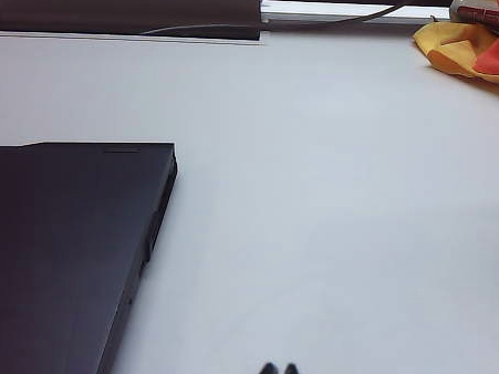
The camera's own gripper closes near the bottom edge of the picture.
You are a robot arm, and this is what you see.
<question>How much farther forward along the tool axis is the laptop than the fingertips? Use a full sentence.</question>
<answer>The gripper's remaining advance to be level with the laptop is 7.0 in.</answer>
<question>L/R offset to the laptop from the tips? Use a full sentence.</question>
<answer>The left/right gap between the gripper fingers and the laptop measures 5.9 in to the left.</answer>
